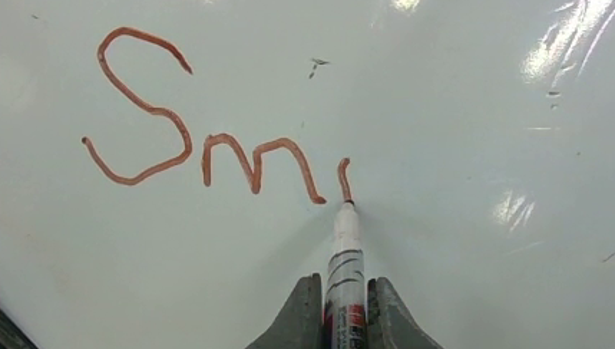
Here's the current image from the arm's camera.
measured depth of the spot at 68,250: 237 millimeters
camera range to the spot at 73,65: 214 millimeters
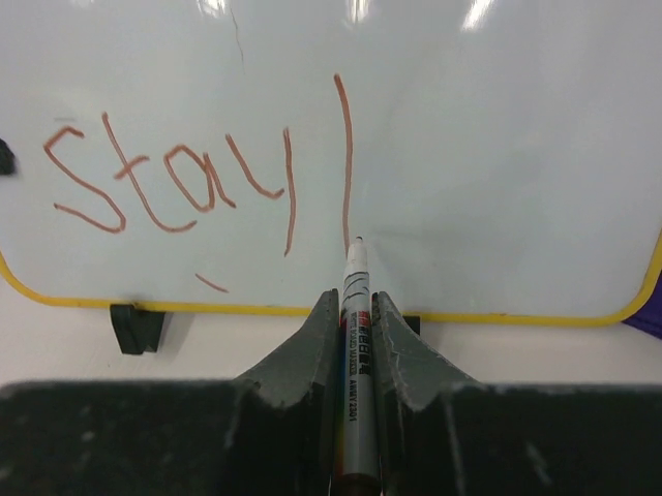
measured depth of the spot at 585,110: 188 millimeters
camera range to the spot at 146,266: 264 millimeters
